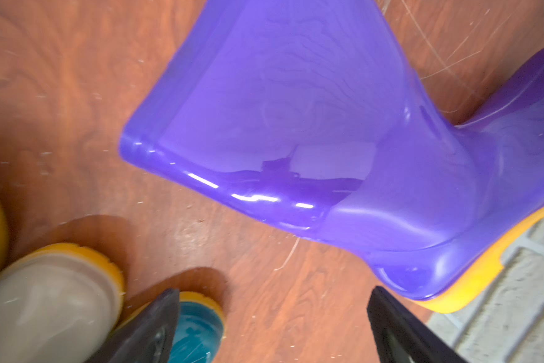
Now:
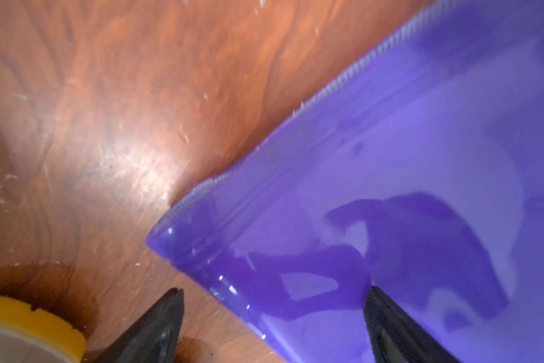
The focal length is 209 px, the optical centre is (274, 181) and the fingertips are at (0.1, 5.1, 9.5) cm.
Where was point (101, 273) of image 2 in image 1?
[118, 217]
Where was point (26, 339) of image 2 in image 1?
[78, 263]
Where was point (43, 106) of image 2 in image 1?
[53, 99]
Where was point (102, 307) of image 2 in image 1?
[127, 249]
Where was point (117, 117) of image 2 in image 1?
[95, 92]
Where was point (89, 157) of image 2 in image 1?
[87, 125]
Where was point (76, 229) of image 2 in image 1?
[93, 183]
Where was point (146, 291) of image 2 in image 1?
[154, 227]
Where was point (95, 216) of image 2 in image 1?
[102, 169]
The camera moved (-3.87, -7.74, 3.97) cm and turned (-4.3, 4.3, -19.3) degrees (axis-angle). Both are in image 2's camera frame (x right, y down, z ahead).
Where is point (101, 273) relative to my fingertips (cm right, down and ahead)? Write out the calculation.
In image 1: (118, 217)
Lens distortion: small
Corrected for the turn = (118, 217) rotated by (4.3, -4.3, 19.3) degrees = (92, 144)
Parallax in y = 144 - 273 = -129 px
Pixels from centre = 144 - 181 = -37 px
Depth = (focal length · move down - pixels from centre · move ahead) / parallax = (209 · (-7.74) - (-37) · 3.97) / (-129) = (-1617.66 - (-146.89)) / (-129) = -1470.77 / (-129) = 11.4 cm
Right of the camera ≈ -9.5 cm
Down from the camera ≈ 4.7 cm
Offset = (right, down, depth) - fingertips = (-9.5, 4.7, 11.4) - (0.1, 5.1, 9.5) = (-9.6, -0.4, 1.9) cm
Would closing now pinch that exact spot? no
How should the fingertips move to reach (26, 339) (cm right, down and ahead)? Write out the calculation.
In image 1: (78, 263)
Lens distortion: small
Corrected for the turn = (78, 263) rotated by (4.3, -4.3, 19.3) degrees = (35, 176)
Parallax in y = 176 - 339 = -163 px
Pixels from centre = 176 - 181 = -5 px
Depth = (focal length · move down - pixels from centre · move ahead) / parallax = (209 · (-7.74) - (-5) · 3.97) / (-163) = (-1617.66 - (-19.85)) / (-163) = -1597.81 / (-163) = 9.8 cm
Right of the camera ≈ -11.7 cm
Down from the camera ≈ 7.0 cm
Offset = (right, down, depth) - fingertips = (-11.7, 7.0, 9.8) - (0.1, 5.1, 9.5) = (-11.8, 1.9, 0.3) cm
Would closing now pinch that exact spot? no
